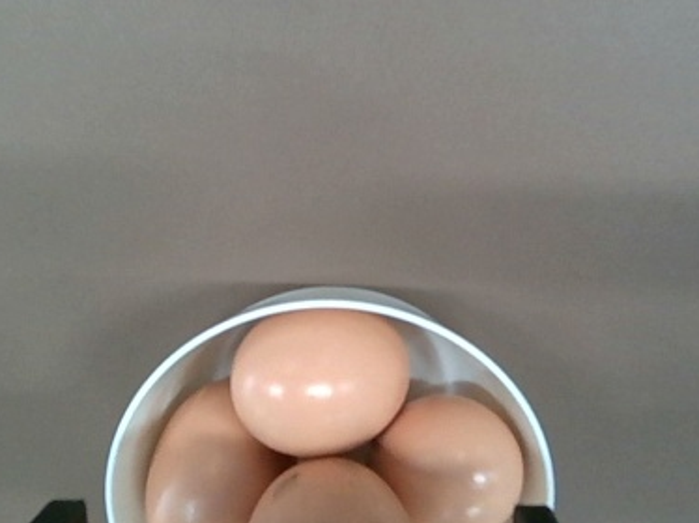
Along the viewing direction, how far away is the bowl at pixel [133, 439]?
(A) 0.197 m
(B) 1.549 m
(C) 0.779 m
(D) 0.391 m
=> A
What's the depth to point [613, 141]?
(A) 0.922 m
(B) 0.438 m
(C) 0.209 m
(D) 0.099 m
=> C
How far apart are point [413, 499] and point [660, 101] in real space, point to point?
(A) 0.067 m
(B) 0.132 m
=> B
what depth is point [479, 378] at
(A) 0.213 m
(B) 0.436 m
=> A
Compute the depth of point [524, 176] in camera coordinates.
(A) 0.211 m
(B) 0.112 m
=> A
Tell me the distance between the camera and point [98, 363].
(A) 0.230 m
(B) 0.478 m
=> A
